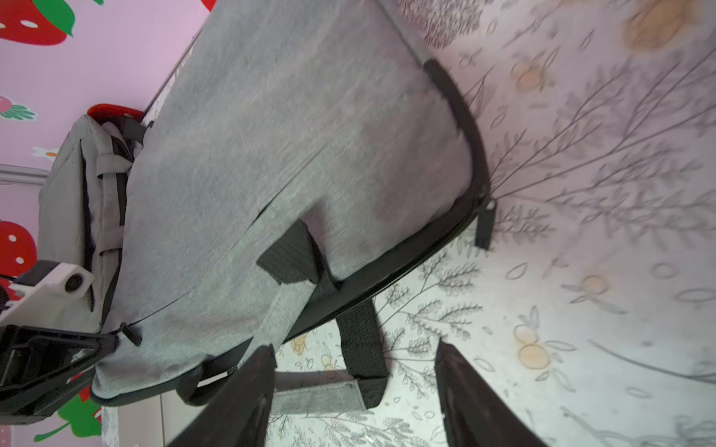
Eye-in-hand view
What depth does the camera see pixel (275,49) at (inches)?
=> 7.4
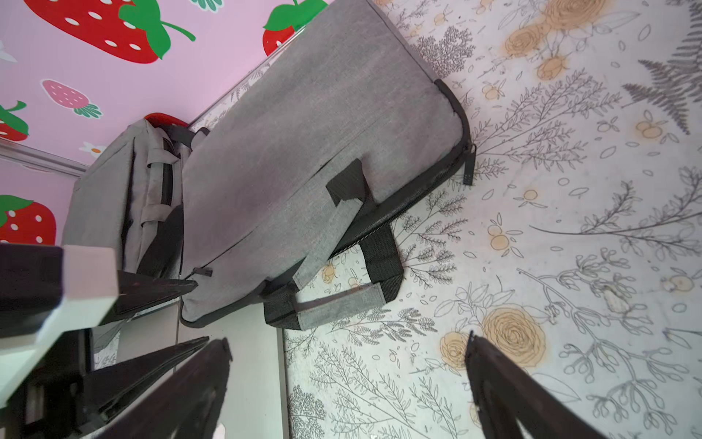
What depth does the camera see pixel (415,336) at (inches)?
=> 8.6
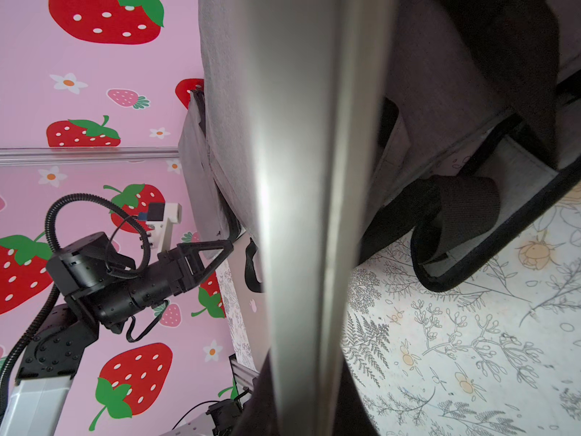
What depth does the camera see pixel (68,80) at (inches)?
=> 22.9
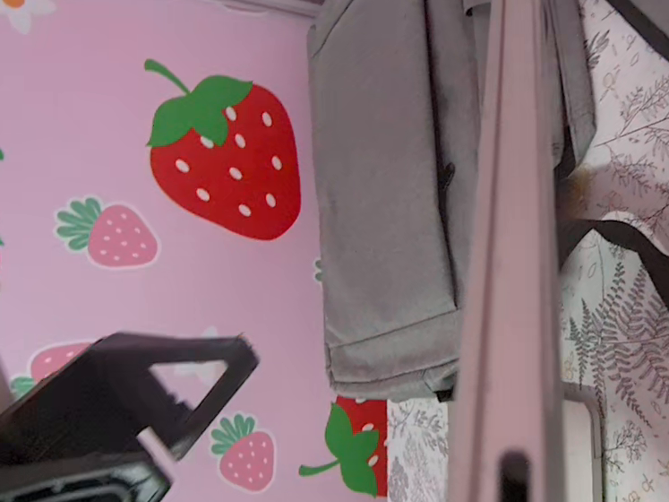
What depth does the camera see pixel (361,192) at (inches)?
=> 23.2
